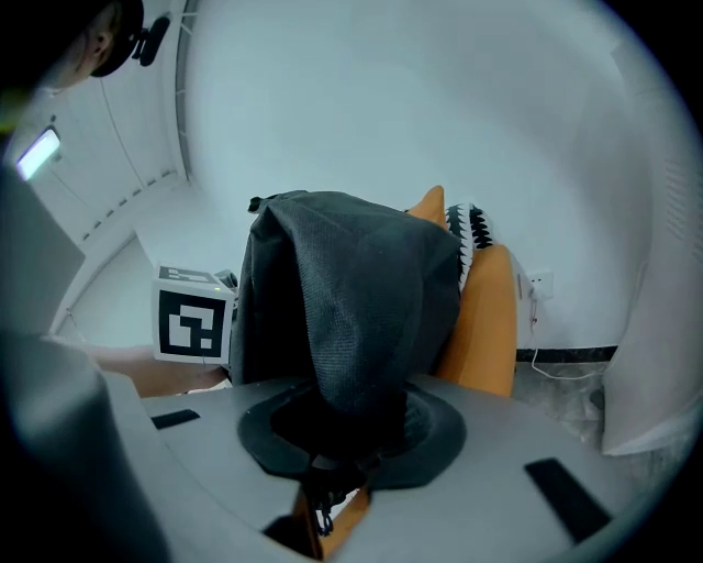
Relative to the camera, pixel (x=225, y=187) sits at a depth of one hundred three centimetres.
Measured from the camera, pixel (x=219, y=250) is one hundred ninety-seven centimetres away.
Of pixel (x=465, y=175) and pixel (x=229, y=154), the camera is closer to pixel (x=465, y=175).
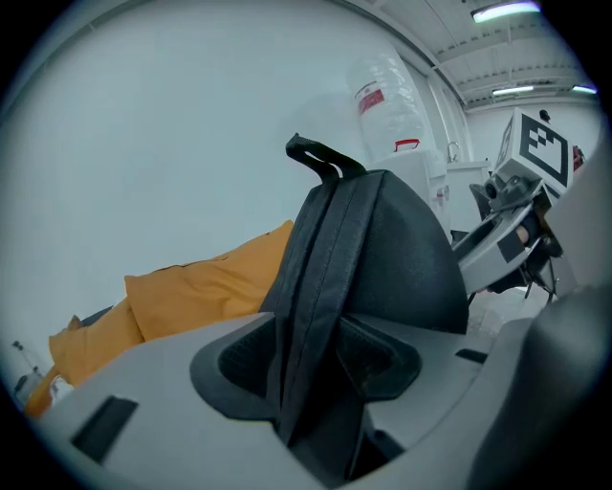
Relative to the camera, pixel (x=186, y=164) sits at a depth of thirty-nine centimetres.
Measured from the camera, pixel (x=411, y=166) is forty-three centimetres away.
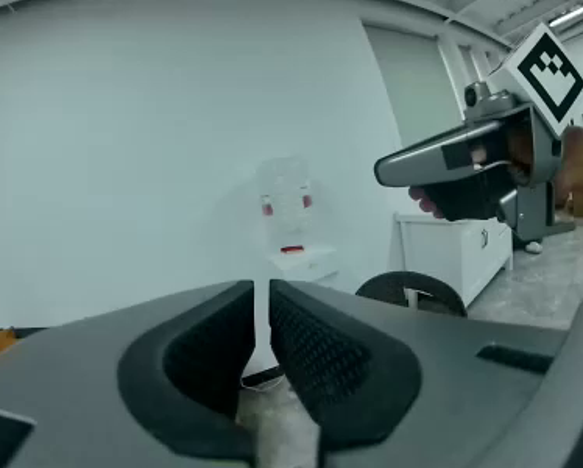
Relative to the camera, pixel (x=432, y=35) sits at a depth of two hundred twenty-seven centimetres.
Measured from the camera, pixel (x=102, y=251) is one hundred ten centimetres away.
